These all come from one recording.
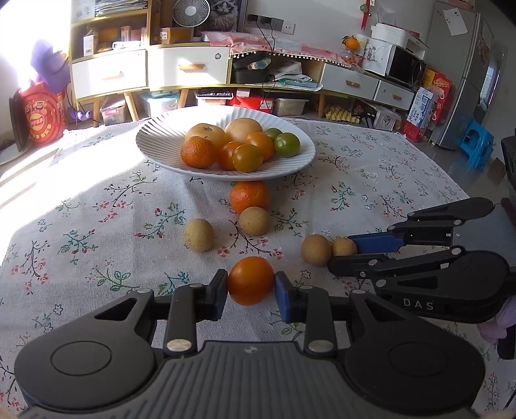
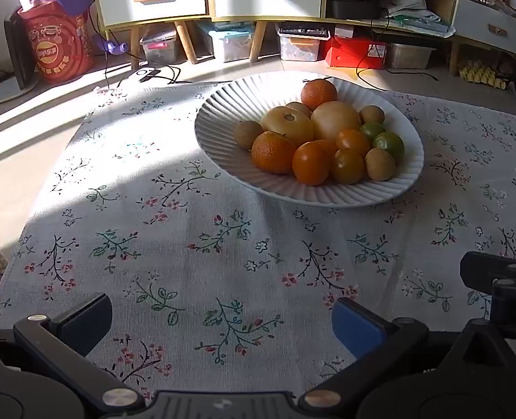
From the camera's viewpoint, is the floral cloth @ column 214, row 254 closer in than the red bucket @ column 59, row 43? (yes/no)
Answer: Yes
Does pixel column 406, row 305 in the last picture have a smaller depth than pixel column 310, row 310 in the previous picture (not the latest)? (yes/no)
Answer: No
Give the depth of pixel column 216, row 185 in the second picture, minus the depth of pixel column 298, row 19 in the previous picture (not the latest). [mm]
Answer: -764 millimeters
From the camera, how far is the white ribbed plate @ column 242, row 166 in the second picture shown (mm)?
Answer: 266 millimeters
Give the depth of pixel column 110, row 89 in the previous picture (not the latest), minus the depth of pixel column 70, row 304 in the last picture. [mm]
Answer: 629 millimeters
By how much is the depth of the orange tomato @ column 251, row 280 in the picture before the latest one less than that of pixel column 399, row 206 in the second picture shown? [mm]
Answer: 142 millimeters
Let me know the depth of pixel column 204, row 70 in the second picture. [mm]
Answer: 1123 millimeters
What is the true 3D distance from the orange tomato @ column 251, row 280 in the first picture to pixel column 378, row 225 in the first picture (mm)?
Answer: 172 millimeters
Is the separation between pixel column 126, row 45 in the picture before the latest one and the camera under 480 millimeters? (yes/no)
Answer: No
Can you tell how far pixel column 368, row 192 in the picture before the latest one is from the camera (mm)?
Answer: 276 millimeters
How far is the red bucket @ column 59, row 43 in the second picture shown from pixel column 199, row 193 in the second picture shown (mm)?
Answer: 1161 millimeters
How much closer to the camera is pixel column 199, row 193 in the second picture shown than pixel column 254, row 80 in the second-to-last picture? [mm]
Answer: 756 millimeters
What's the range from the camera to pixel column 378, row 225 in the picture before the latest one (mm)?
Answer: 235 millimeters
